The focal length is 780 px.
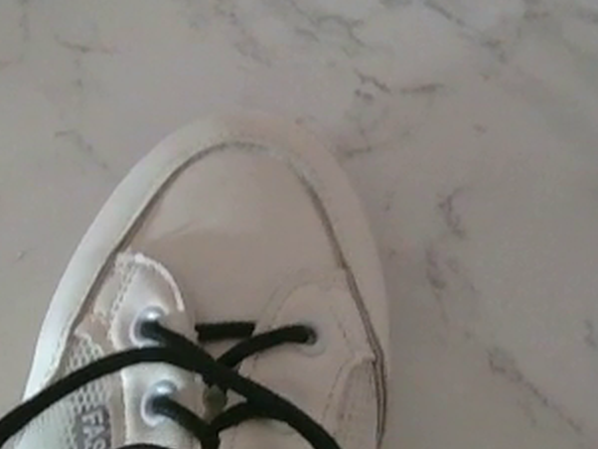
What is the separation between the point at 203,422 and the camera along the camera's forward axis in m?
0.14

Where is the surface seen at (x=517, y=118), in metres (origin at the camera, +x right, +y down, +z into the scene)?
(0.071, -0.034, 0.268)

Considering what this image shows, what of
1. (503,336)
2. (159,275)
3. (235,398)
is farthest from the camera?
(503,336)

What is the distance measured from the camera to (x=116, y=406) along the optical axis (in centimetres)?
15.3

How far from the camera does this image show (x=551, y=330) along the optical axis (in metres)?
0.23

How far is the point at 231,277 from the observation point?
176 mm

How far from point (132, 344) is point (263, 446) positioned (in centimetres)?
3.9

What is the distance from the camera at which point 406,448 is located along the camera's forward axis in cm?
21.0

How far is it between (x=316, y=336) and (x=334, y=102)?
0.403 ft

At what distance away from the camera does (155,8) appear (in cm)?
29.4

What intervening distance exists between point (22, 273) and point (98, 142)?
0.175ft

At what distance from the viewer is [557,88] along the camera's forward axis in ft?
0.90

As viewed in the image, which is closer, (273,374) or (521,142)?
(273,374)

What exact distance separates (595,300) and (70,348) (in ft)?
0.49

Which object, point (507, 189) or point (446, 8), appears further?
point (446, 8)

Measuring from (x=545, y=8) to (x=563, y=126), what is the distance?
52mm

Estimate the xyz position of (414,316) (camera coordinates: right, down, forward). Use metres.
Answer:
(0.033, 0.027, 0.230)

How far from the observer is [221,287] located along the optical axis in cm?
17.4

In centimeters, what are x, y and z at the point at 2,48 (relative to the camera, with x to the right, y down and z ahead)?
(-11.0, -6.5, 28.3)

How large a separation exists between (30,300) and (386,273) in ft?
0.35

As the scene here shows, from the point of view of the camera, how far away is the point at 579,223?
248 millimetres

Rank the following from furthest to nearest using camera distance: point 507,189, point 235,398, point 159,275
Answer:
point 507,189 → point 159,275 → point 235,398

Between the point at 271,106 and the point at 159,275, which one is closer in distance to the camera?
the point at 159,275
